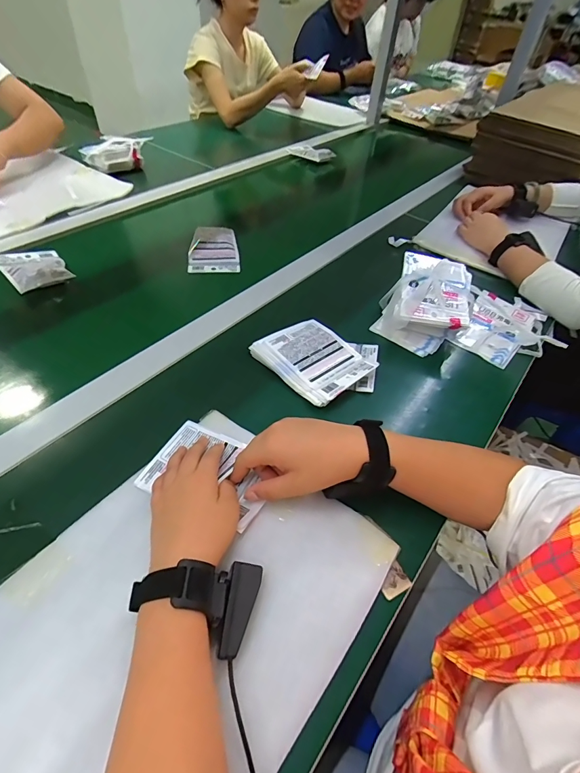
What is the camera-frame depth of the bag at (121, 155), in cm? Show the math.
Edges: (79, 152), (153, 137)
Real size parallel to the image plane ≈ 19.8 cm
Apparent size = sqrt((153 - 79)^2 + (152 - 137)^2) = 76 px
Focal length ≈ 380 px
Depth = focal length * real size / apparent size = 380 * 19.8 / 76 = 99.0 cm
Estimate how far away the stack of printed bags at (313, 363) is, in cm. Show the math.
Edges: (249, 347), (377, 364)
Real size parallel to the image plane ≈ 18.9 cm
Apparent size = sqrt((377 - 249)^2 + (364 - 347)^2) = 129 px
Depth = focal length * real size / apparent size = 380 * 18.9 / 129 = 55.7 cm
